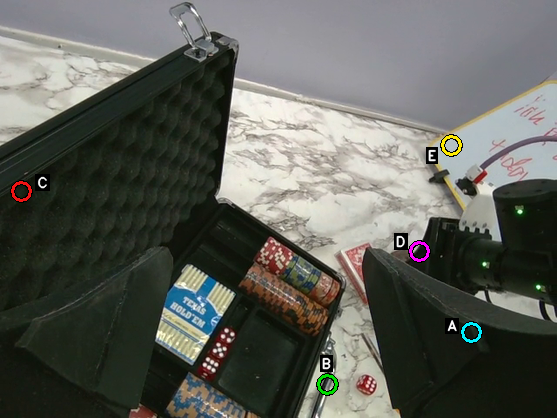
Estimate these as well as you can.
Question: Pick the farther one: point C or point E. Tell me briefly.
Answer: Farther: point E

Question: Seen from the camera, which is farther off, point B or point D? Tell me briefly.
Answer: The farther one is point D.

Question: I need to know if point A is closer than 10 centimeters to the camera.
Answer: yes

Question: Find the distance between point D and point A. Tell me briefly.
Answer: Looks like 43.8 centimeters.

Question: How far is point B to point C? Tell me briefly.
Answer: Just about 36.7 centimeters.

